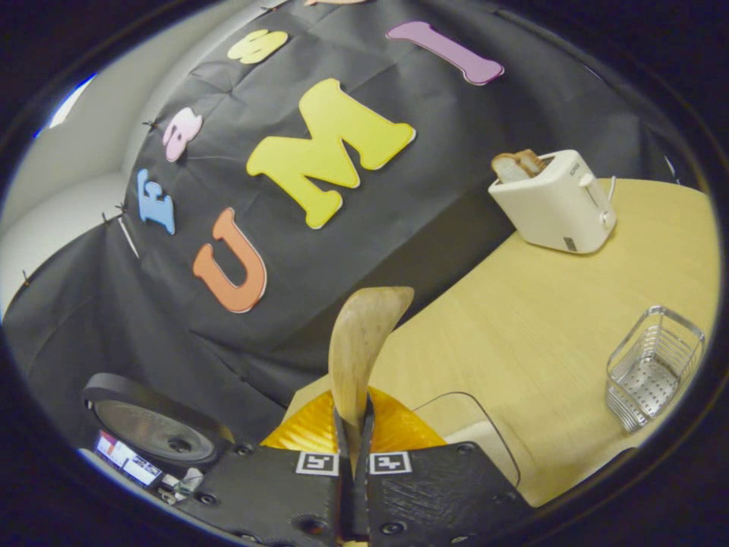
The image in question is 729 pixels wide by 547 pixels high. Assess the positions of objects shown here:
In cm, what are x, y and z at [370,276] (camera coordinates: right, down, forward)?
(1.7, 0.6, 62.2)

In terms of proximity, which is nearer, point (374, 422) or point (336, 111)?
point (374, 422)

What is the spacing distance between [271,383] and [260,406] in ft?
0.439

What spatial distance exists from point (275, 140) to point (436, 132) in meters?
0.387

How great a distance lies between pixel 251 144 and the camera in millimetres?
545

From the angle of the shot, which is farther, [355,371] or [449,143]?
[449,143]

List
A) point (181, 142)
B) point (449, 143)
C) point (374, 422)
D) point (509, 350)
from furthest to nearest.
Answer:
point (181, 142)
point (449, 143)
point (509, 350)
point (374, 422)

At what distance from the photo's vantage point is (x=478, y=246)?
1.855 ft

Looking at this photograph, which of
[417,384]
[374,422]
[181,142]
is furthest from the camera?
[181,142]

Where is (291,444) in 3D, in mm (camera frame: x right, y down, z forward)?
(-27, 75, 72)

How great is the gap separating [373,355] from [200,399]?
1.005 m

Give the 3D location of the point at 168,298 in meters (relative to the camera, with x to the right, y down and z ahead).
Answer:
(-0.815, 0.093, 0.803)

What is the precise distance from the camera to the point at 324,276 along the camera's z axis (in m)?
0.644

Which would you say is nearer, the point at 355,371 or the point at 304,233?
the point at 355,371

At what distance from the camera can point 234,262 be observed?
0.694 meters

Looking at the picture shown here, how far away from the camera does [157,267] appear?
29.91 inches

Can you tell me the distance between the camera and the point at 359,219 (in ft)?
1.888

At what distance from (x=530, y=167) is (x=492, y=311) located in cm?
31.3

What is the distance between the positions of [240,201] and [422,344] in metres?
0.631

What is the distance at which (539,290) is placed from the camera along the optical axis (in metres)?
0.359

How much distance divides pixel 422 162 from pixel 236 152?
49.6cm

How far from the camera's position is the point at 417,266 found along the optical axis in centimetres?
60.1

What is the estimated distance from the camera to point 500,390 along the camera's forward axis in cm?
26.0
